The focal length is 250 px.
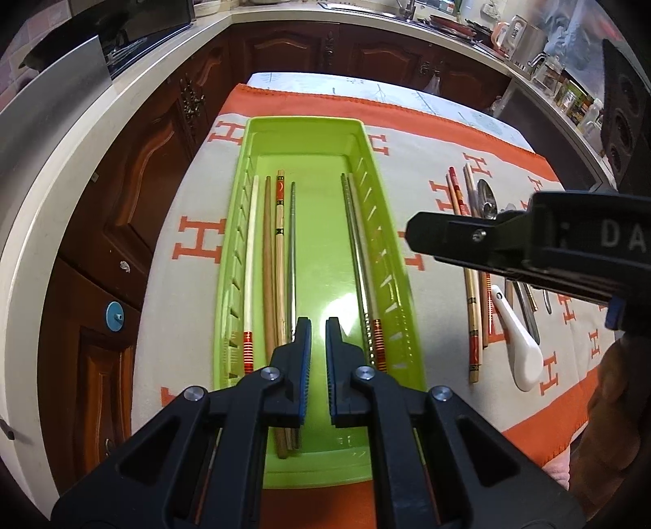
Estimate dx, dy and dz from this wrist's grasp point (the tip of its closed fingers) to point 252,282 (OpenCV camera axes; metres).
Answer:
(-0.050, -0.015, 0.053)

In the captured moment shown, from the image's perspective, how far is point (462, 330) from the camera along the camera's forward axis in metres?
0.19

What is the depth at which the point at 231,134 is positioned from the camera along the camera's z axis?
10.37 inches

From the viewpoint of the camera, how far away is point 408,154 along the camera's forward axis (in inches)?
11.26

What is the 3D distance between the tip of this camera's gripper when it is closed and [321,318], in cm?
5.2

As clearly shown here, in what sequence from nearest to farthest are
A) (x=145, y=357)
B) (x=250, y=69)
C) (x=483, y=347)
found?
1. (x=145, y=357)
2. (x=483, y=347)
3. (x=250, y=69)

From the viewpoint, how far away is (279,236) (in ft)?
0.67

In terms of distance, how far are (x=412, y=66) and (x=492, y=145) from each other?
0.59m

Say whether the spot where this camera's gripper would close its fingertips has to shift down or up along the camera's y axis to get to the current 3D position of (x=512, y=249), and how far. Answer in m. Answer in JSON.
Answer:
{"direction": "up", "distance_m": 0.037}

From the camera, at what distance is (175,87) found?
0.32 m

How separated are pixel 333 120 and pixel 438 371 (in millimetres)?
253

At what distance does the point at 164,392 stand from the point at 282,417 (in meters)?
0.14

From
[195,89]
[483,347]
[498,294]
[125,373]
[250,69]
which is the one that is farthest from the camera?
[250,69]

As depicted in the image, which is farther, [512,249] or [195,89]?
[195,89]

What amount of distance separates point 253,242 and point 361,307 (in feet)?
0.33

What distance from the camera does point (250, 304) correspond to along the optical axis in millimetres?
174

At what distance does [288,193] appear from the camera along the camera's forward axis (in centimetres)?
23.2

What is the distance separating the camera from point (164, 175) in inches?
14.03

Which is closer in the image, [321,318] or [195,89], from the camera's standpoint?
[321,318]

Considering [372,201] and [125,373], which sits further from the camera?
[125,373]

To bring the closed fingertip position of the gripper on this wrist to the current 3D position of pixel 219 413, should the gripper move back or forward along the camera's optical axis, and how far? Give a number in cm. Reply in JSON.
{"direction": "back", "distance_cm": 6.8}

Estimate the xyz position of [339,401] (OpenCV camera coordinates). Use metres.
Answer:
(0.007, 0.047, 0.071)

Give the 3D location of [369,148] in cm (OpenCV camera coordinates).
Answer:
(4.6, -9.7, 21.0)

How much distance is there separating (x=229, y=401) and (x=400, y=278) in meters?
0.12

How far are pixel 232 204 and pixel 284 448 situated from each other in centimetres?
17.2

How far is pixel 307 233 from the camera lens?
213mm

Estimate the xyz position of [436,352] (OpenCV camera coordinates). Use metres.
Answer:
(0.095, 0.079, 0.176)
